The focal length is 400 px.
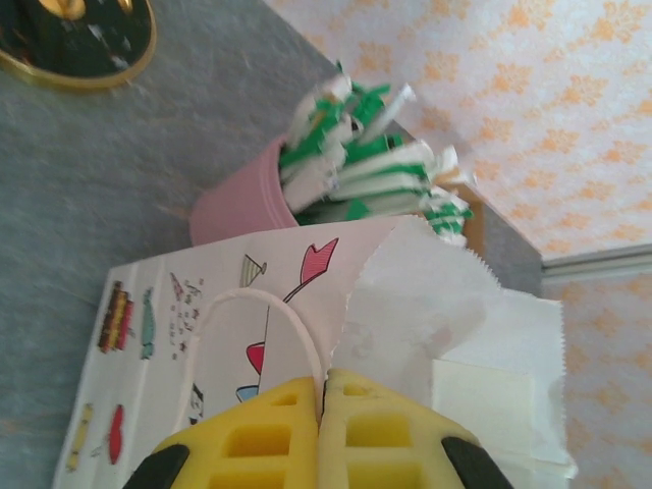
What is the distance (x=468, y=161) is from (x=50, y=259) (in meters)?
0.628

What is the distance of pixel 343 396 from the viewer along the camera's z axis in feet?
0.254

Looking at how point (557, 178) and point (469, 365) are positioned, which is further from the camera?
point (557, 178)

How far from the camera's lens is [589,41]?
47.5 centimetres

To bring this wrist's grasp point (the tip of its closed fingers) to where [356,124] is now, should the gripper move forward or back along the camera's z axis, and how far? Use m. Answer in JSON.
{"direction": "forward", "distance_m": 0.129}

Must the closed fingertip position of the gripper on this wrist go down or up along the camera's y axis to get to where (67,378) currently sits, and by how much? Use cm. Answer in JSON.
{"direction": "down", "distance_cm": 6.7}

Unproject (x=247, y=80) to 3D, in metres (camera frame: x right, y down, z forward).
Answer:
(-0.086, -0.191, 0.464)

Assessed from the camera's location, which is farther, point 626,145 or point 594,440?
point 594,440

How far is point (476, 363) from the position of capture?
0.160 m

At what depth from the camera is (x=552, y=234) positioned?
2.675 feet

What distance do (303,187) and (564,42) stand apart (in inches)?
17.44

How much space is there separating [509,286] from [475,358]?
2.185 ft

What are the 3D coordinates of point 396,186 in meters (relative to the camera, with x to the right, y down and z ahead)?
(0.051, -0.040, 0.271)

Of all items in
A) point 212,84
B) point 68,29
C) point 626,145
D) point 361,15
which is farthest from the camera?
point 626,145

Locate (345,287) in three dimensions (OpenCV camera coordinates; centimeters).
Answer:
(0.6, 1.0, 9.7)

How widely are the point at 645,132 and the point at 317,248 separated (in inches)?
26.00

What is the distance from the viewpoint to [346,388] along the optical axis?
82mm

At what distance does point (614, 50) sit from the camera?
0.476m

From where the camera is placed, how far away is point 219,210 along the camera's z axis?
13.49 inches

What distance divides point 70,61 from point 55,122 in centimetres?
5.2

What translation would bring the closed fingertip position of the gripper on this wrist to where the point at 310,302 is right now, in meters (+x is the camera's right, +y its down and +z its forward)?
(-0.004, -0.020, 0.010)

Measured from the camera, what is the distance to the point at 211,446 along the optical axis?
0.061m

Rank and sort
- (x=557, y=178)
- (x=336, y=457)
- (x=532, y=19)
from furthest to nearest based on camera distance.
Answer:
1. (x=557, y=178)
2. (x=532, y=19)
3. (x=336, y=457)

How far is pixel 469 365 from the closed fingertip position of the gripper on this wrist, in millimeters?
90

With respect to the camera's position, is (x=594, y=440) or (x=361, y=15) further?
(x=594, y=440)

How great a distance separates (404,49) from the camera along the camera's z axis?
54.5 cm

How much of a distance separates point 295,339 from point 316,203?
0.218 meters
